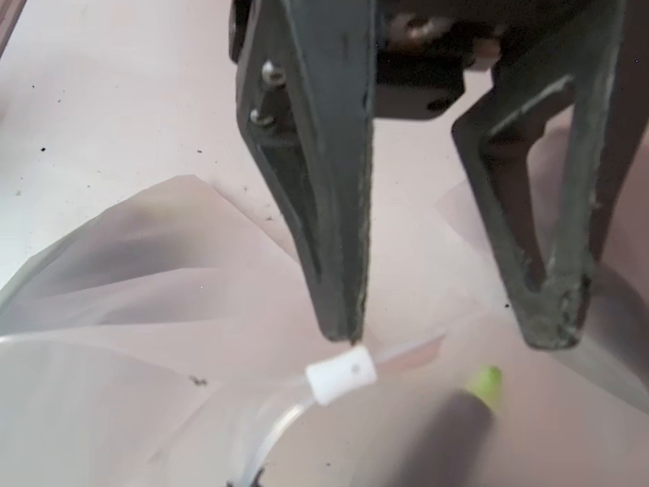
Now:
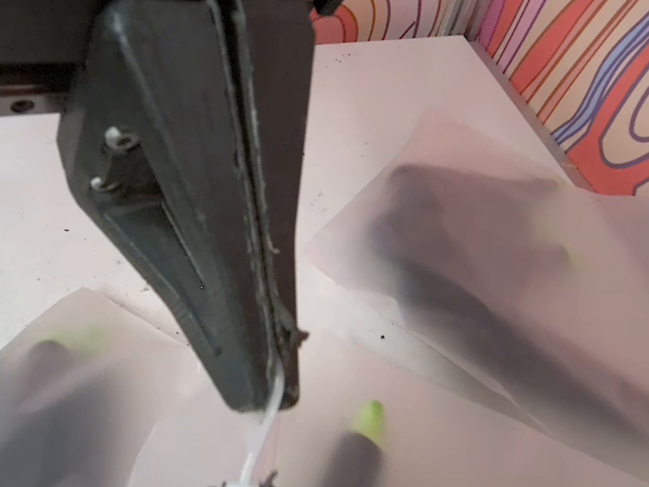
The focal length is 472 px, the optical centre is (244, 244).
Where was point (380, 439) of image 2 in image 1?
[494, 405]
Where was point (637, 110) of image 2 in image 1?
out of view
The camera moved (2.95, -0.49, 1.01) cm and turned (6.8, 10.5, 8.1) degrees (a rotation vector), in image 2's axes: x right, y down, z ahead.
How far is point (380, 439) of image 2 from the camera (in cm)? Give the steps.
Same point in image 1: (494, 405)
Lens distortion: small, but non-square pixels can throw off triangulation
Estimated depth ≈ 30.8 cm
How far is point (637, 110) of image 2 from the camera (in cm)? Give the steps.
Same point in image 1: out of view, so can't triangulate
Estimated depth ≈ 42.5 cm
